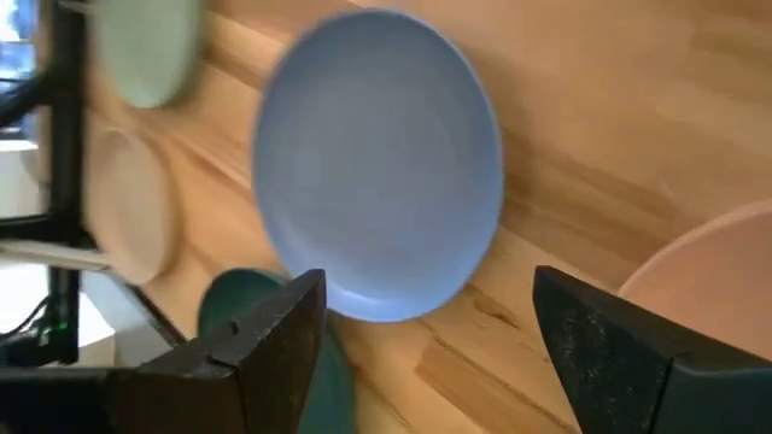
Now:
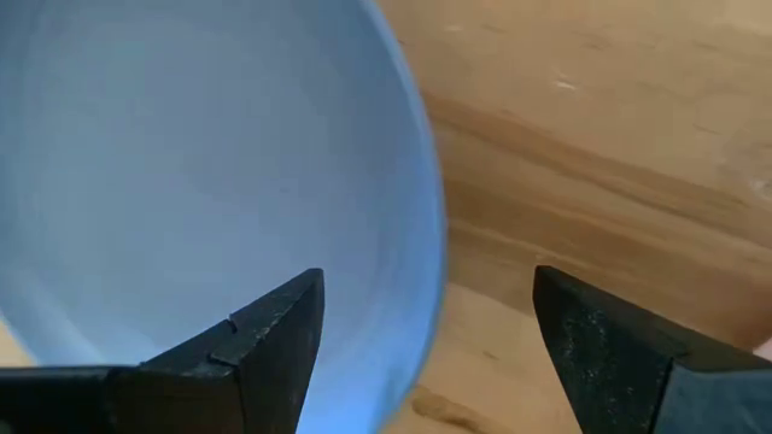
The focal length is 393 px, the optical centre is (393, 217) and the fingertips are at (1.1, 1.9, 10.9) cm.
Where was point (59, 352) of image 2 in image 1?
[279, 242]
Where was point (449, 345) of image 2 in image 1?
[500, 266]
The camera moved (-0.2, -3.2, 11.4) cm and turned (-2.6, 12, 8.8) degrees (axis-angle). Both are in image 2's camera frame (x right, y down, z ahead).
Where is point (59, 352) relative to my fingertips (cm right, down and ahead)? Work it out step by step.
Match in image 1: (279, 242)
Lens distortion: small
Without the rotation = (279, 242) rotated by (2.6, -12, -8.8) degrees = (188, 251)
Shift in x = 188 - 59 = 129 px
Pixels from centre = 188 - 393 = -205 px
Depth = (focal length * move right - pixels from centre * move ahead) / shift = (393 * (-0.2) - (-205) * 11.4) / 129 = (-78.6 - (-2337)) / 129 = 2258.4 / 129 = 17.5 cm
Right of the camera ≈ -15.1 cm
Down from the camera ≈ 6.1 cm
From the fingertips = (right, down, depth) - fingertips = (-15.1, 6.1, 17.5) - (1.1, 1.9, 10.9) = (-16.2, 4.2, 6.6) cm
Between the fingers? no
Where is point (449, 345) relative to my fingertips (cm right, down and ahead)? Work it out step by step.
Match in image 1: (500, 266)
Lens distortion: small
Without the rotation = (500, 266) rotated by (2.6, -12, -8.8) degrees = (420, 236)
Shift in y = 236 - 345 = -109 px
Pixels from centre = 236 - 217 = 19 px
Depth = (focal length * move down - pixels from centre * move ahead) / shift = (393 * (-3.2) - 19 * 11.4) / (-109) = (-1257.6 - 216.6) / (-109) = -1474.2 / (-109) = 13.5 cm
Right of the camera = (x - centre x) * depth / focal length = (449 - 393) * 13.5 / 393 = 1.9 cm
Down from the camera = (y - centre y) * depth / focal length = (345 - 217) * 13.5 / 393 = 4.4 cm
From the fingertips = (right, down, depth) - fingertips = (1.9, 4.4, 13.5) - (1.1, 1.9, 10.9) = (0.8, 2.5, 2.6) cm
Between the fingers? no
